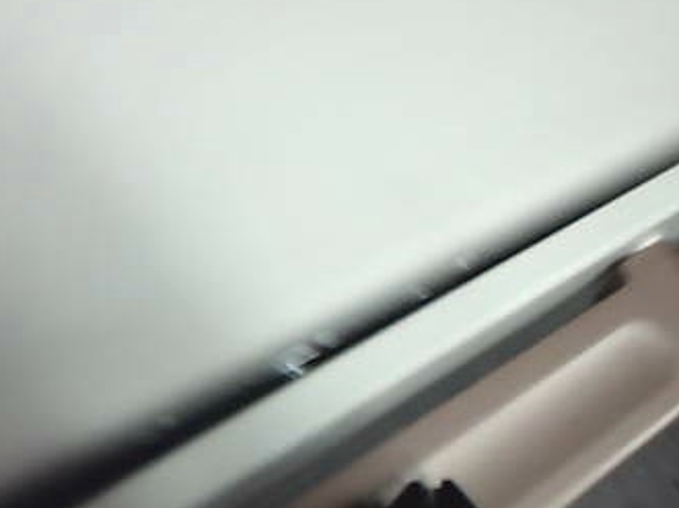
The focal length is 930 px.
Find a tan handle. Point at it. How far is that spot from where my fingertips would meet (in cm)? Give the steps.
Where the fingertips would meet: at (440, 507), depth ≈ 12.3 cm
Tan handle: at (548, 424), depth ≈ 13.8 cm
Forward = object depth − fingertip depth = 13.8 − 12.3 = 1.5 cm
Right of the fingertips ≈ 1.6 cm
Down from the fingertips ≈ -0.9 cm
Straight-line distance = √(forward² + right² + down²) = √(1.5² + 1.6² + (-0.9)²) = 2.4 cm
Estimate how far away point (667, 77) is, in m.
0.17
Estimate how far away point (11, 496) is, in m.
0.10
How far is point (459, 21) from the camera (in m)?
0.16
